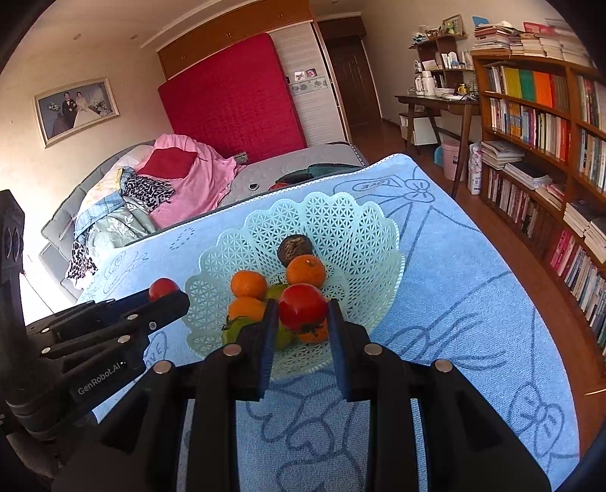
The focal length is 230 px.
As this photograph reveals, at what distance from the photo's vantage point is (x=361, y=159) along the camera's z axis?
167.5cm

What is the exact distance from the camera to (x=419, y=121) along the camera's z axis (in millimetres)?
2111

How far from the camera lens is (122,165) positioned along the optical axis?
147.3 cm

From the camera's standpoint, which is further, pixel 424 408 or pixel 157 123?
pixel 157 123

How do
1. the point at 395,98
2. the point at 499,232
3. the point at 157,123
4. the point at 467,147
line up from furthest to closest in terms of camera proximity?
1. the point at 395,98
2. the point at 157,123
3. the point at 467,147
4. the point at 499,232

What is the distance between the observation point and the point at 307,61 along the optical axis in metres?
2.43

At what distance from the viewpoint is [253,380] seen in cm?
6.8

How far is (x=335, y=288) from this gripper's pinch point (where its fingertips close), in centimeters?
10.6

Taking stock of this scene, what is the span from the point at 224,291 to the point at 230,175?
1.95 meters

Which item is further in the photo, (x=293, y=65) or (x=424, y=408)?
(x=293, y=65)

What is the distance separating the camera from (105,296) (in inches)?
13.88

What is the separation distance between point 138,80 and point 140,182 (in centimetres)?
231.9

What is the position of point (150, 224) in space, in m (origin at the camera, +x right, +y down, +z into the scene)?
(-0.766, -0.122, 1.013)

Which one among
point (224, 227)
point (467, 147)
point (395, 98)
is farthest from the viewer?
point (395, 98)

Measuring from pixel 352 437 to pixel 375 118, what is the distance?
212.78 inches

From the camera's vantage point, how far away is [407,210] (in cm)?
29.0

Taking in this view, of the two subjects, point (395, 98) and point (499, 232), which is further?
point (395, 98)

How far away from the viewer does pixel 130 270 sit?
39.8 cm

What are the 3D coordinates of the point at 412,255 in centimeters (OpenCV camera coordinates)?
(12.2, 0.7, 23.3)

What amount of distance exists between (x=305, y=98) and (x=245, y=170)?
156.0 centimetres

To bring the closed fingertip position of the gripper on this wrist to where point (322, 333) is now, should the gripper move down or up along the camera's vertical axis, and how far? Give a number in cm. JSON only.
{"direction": "down", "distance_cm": 3.0}

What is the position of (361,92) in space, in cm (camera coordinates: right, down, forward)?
(130.0, -331.2, 402.3)

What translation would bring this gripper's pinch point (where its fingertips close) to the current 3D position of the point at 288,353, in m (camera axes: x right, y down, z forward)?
(-0.011, 0.050, 0.050)

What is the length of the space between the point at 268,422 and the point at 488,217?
5.668 feet

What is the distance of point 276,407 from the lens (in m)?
0.16

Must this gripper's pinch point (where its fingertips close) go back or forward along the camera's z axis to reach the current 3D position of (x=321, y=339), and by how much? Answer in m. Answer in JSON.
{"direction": "forward", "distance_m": 0.045}

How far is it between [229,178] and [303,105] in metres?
1.72
